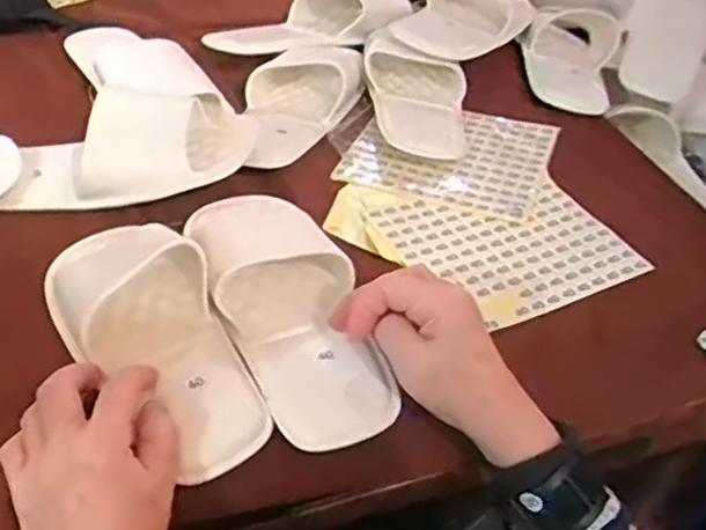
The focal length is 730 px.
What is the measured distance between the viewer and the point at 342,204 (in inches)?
23.79

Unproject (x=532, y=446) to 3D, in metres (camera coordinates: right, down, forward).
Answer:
(0.104, 0.105, 0.424)

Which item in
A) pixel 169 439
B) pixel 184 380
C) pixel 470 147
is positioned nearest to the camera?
pixel 169 439

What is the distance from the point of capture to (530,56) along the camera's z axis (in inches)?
31.45

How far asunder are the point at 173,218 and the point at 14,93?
250 millimetres

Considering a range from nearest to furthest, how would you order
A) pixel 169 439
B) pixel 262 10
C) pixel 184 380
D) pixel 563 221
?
pixel 169 439
pixel 184 380
pixel 563 221
pixel 262 10

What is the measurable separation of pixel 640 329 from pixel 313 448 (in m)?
0.256

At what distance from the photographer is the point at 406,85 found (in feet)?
2.359

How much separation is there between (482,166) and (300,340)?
10.55 inches

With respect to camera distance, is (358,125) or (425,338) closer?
(425,338)

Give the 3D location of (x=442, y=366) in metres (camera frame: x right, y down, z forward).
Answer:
(0.051, 0.057, 0.416)

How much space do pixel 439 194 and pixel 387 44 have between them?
20.4 centimetres

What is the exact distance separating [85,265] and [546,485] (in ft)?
1.119

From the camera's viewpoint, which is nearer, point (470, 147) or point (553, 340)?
point (553, 340)

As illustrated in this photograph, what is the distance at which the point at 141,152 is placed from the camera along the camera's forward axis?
0.584m

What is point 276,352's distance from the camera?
0.480m

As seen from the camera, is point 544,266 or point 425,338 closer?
point 425,338

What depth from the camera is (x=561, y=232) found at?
588mm

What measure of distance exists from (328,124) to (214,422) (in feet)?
1.144

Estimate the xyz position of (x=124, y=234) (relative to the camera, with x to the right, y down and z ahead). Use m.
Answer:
(-0.169, -0.023, 0.542)

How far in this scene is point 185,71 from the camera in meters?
0.723

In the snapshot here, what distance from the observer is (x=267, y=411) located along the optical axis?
44.2 cm

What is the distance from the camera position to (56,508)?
1.214ft
